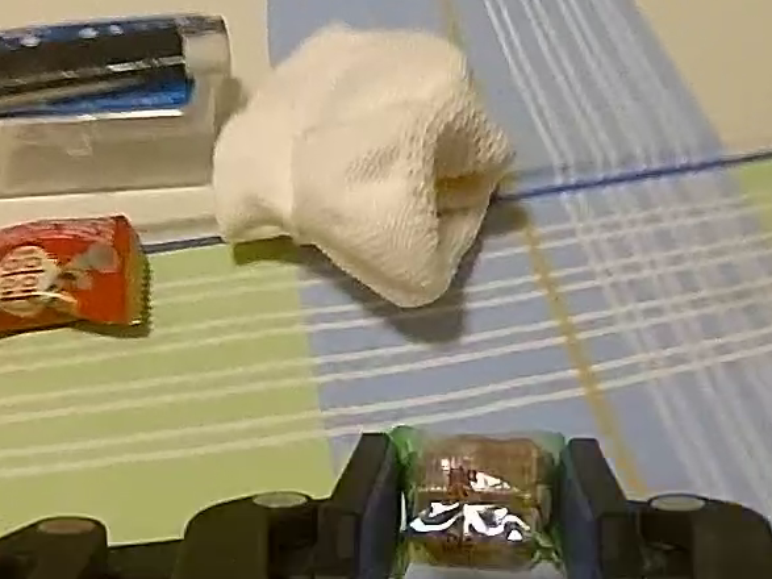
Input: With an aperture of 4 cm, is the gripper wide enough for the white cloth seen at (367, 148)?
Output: nope
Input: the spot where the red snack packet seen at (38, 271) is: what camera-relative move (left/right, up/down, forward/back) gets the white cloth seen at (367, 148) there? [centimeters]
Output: 9.4 left, then 3.2 down, then 0.5 forward
